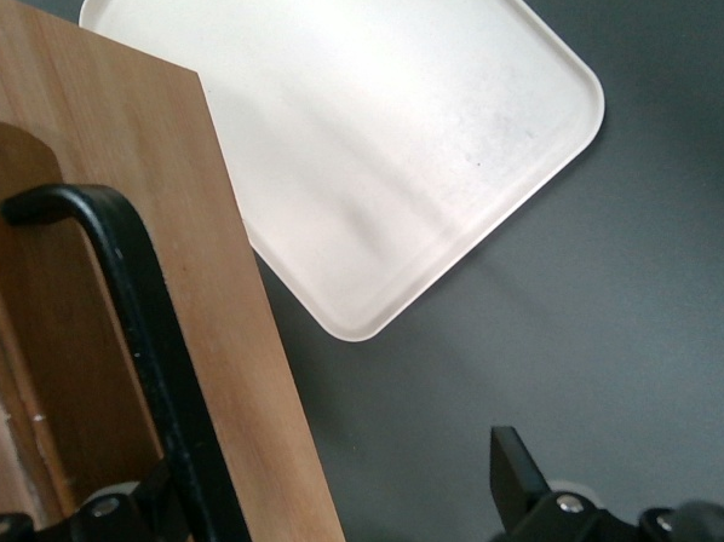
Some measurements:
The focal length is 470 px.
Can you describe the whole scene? A pale, shallow tray with rounded corners lies on a plain dark grey surface. A wooden panel with a black handle fills the left side and covers part of the tray. Black gripper parts with metal screws reach in from the bottom edge.
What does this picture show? It shows a wooden piece with a black handle beside a white tray on a dark grey surface, with parts of a gripper at the bottom edge.
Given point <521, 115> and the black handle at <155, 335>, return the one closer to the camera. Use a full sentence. Comparing point <521, 115> with the black handle at <155, 335>, the nearer to the camera is the black handle at <155, 335>.
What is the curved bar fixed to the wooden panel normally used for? It is normally gripped by hand to pull something open or move it.
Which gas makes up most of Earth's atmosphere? Nitrogen
